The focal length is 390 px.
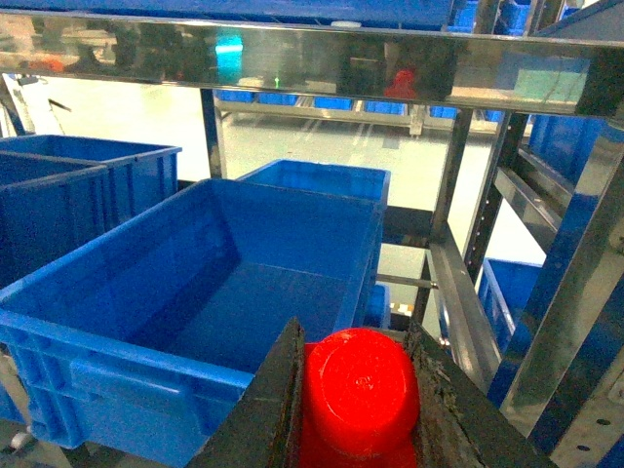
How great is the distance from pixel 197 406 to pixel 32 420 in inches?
8.86

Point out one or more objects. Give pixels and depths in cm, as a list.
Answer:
- red block (360, 395): 8.0 cm

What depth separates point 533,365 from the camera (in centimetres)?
34.2

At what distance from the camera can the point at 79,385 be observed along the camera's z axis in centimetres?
32.4

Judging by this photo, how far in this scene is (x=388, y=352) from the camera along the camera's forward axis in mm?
86

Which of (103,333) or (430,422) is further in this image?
(103,333)

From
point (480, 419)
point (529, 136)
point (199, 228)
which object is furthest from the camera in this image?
point (529, 136)

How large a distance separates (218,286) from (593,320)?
0.549 metres

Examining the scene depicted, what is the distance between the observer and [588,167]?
27.6 cm

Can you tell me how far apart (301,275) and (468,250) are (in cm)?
54.0

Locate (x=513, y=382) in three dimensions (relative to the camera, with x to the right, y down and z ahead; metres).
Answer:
(0.184, 0.129, 0.363)

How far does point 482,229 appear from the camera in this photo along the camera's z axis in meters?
1.034

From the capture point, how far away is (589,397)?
1.341ft

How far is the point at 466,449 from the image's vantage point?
0.064 meters

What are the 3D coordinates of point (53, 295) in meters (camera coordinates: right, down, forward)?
(-0.275, 0.053, 0.409)

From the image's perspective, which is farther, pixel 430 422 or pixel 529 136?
pixel 529 136

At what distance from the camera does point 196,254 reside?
27.65 inches
